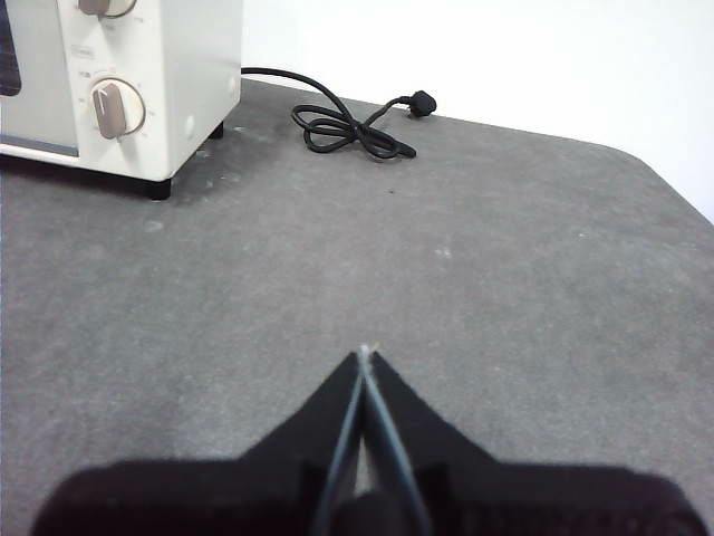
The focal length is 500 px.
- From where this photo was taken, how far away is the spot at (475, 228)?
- 46.4 centimeters
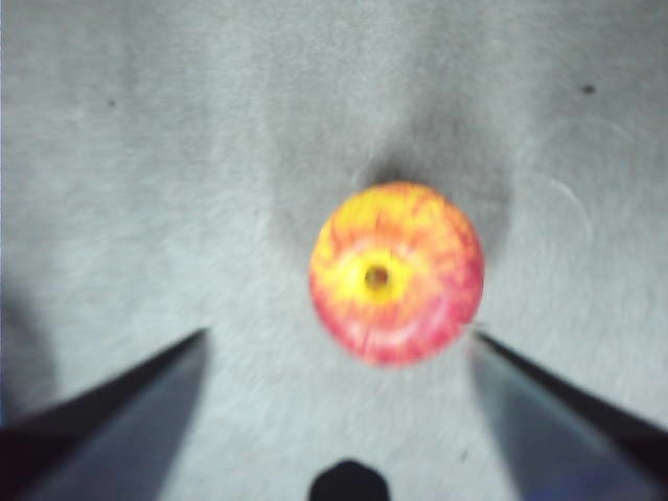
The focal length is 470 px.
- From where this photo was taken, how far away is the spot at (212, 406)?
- 27.4 centimeters
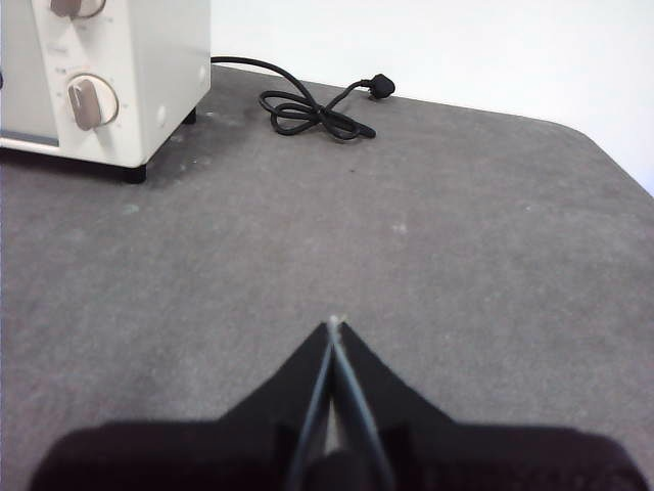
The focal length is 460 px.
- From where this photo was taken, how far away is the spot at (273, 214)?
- 39.7 centimeters
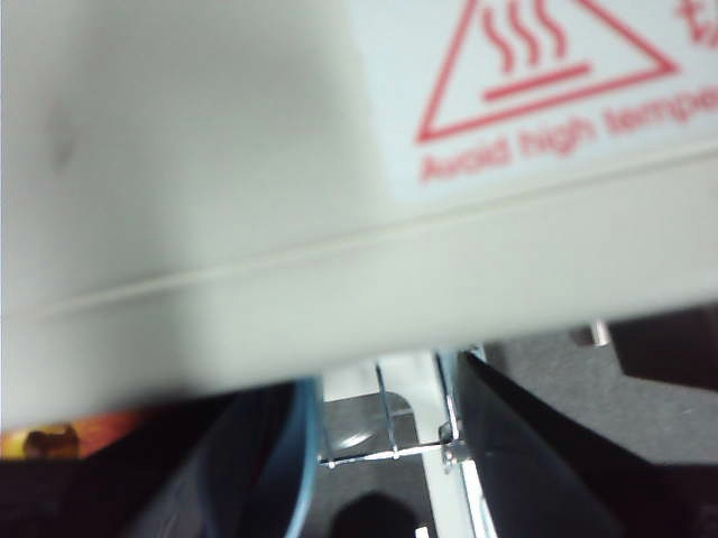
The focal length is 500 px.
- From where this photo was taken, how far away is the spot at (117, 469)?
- 6.4 centimeters
